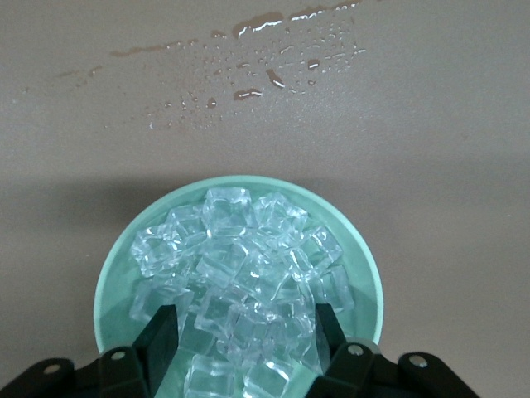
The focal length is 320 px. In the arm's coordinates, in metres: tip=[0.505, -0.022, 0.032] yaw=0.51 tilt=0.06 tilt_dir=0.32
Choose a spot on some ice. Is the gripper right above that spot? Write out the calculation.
Ice: pixel (228, 215)
Going straight down, the gripper lands at: (245, 317)
Error right in the image ≈ -0.007 m
Error up in the image ≈ 0.052 m
Image right, in the arm's axes = (cos(yaw), sin(yaw)) = (cos(0.51), sin(0.51)) = (0.873, 0.488)
Image up, in the arm's axes = (-sin(yaw), cos(yaw)) = (-0.488, 0.873)
Move = error right * image right + error up * image up = -0.007 * (0.873, 0.488) + 0.052 * (-0.488, 0.873) = (-0.031, 0.042) m
Goal = tip + move = (0.505, -0.022) + (-0.031, 0.042) = (0.474, 0.020) m
Distance to move = sqrt((-0.031)^2 + 0.042^2) = 0.052 m
Lined up (within 0.02 m)? 0.052 >= 0.02, so no
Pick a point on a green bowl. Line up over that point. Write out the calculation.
Green bowl: pixel (114, 329)
Going straight down, the gripper lands at: (245, 317)
Error right in the image ≈ -0.064 m
Error up in the image ≈ -0.001 m
Image right, in the arm's axes = (cos(yaw), sin(yaw)) = (cos(0.51), sin(0.51)) = (0.873, 0.488)
Image up, in the arm's axes = (-sin(yaw), cos(yaw)) = (-0.488, 0.873)
Move = error right * image right + error up * image up = -0.064 * (0.873, 0.488) + (-0.001) * (-0.488, 0.873) = (-0.055, -0.032) m
Goal = tip + move = (0.505, -0.022) + (-0.055, -0.032) = (0.450, -0.054) m
Distance to move = sqrt((-0.055)^2 + (-0.032)^2) = 0.064 m
Lined up already (within 0.02 m)? 0.064 >= 0.02, so no
